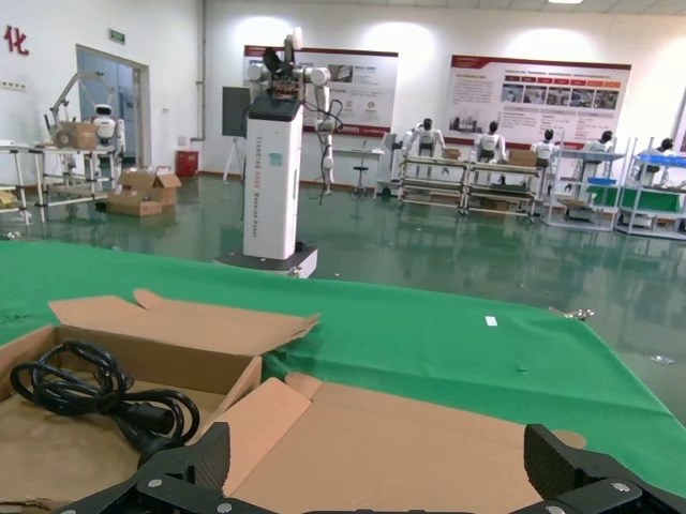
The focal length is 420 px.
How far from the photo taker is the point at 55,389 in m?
0.396

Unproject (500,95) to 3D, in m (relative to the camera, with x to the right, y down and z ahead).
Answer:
(2.307, -2.446, 6.226)

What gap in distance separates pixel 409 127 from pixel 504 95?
1.450 metres

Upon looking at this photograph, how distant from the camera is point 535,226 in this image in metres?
5.548

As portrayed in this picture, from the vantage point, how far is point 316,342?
592mm

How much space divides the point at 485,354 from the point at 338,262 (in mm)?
3058

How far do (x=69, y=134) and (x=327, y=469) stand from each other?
531.7 cm

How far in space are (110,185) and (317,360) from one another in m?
5.447

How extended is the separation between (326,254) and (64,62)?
13.391ft

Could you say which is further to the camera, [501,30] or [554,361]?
[501,30]

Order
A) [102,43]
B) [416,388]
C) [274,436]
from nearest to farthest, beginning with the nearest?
[274,436] < [416,388] < [102,43]

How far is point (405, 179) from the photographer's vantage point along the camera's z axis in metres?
6.328

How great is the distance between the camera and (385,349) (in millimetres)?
586

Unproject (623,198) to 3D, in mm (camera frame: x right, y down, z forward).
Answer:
(3654, -803, 5468)

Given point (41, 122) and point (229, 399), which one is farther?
point (41, 122)

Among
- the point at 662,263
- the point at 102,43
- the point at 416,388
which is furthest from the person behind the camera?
the point at 102,43

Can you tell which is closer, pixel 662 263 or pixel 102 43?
pixel 662 263

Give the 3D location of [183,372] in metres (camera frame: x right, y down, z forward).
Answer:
(-0.179, 0.125, 0.464)

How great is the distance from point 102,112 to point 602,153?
6.611 metres

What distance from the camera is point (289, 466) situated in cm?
33.1

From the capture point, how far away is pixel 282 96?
8.406 feet

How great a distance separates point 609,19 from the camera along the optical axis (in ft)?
19.047

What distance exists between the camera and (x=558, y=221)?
19.202 feet
